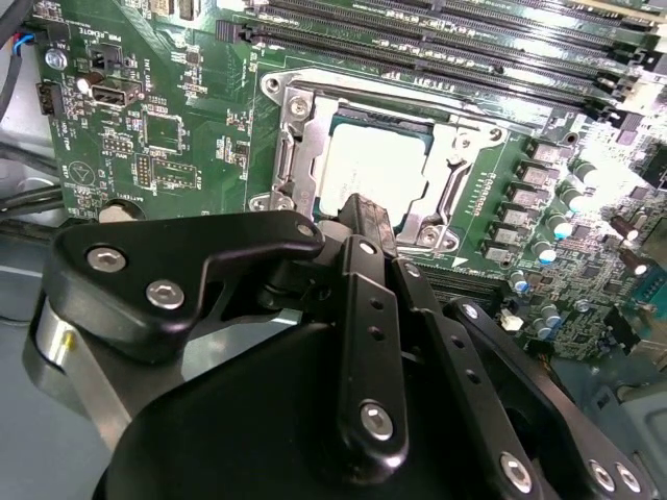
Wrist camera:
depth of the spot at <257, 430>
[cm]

~6 cm.

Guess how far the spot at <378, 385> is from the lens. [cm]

~7 cm.

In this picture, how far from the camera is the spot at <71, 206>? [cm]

~20 cm.

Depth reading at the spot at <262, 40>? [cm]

~15 cm.

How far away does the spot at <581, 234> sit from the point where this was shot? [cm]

~20 cm.

